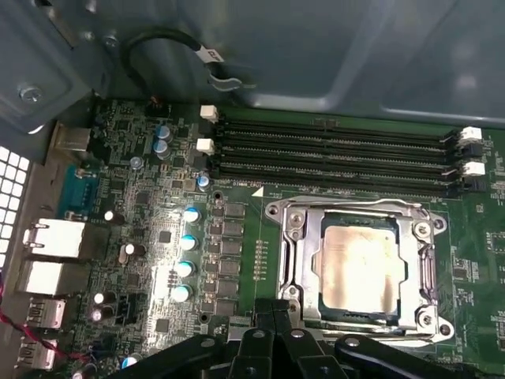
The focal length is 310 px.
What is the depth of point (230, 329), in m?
0.162
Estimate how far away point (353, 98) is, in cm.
17.7
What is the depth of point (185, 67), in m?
0.162
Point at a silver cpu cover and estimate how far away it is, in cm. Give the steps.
Pixel: (357, 268)
Edges: (278, 271), (435, 271)
Size in pixels = 435 − 278 = 157 px
True size ≈ 8.3 cm
Depth = focal length × true size / size in pixels = 310 × 8.3 / 157 = 16.4 cm
